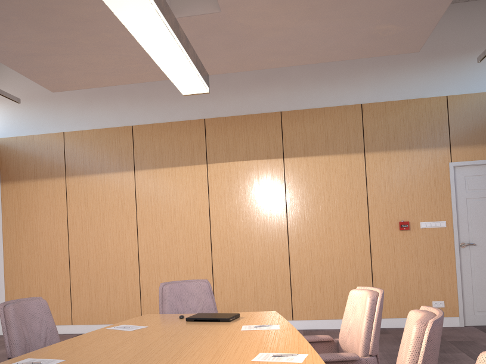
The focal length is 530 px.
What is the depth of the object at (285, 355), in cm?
244.9
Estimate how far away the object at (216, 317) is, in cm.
369.6
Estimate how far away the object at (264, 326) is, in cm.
328.2
